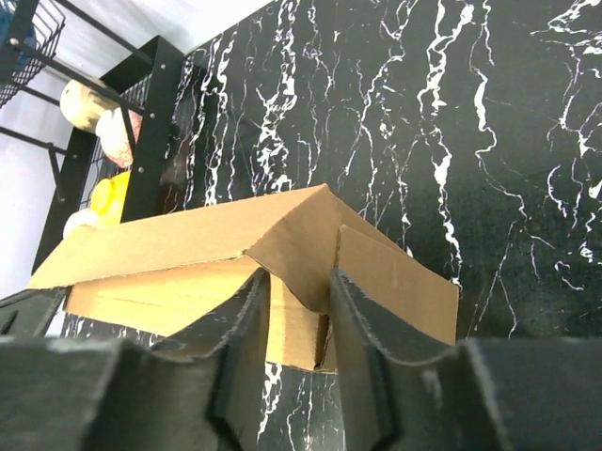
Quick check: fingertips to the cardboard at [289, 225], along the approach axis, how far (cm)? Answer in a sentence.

The approach-axis offset between the TCP and the cardboard is 1.2 cm.

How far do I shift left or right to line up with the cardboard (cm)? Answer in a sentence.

Seen from the wrist camera, the cardboard is offset from the fingertips by 0.4 cm to the left.

